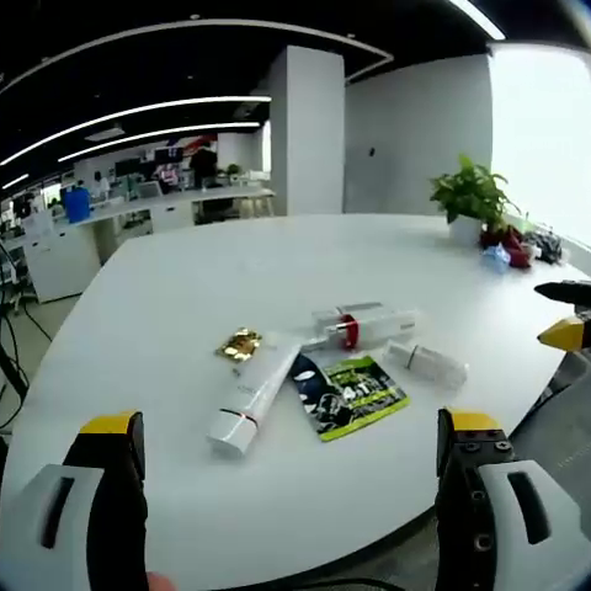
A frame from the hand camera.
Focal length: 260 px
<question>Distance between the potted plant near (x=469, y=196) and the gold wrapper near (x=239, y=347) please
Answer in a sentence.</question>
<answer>The potted plant near (x=469, y=196) and the gold wrapper near (x=239, y=347) are 0.959 m apart.</answer>
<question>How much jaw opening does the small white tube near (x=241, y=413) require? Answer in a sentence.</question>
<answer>In reality, the small white tube near (x=241, y=413) is 0.042 m wide.</answer>
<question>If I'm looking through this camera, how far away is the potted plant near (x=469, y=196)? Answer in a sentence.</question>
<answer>The distance from the camera to the potted plant near (x=469, y=196) is 0.728 m.</answer>
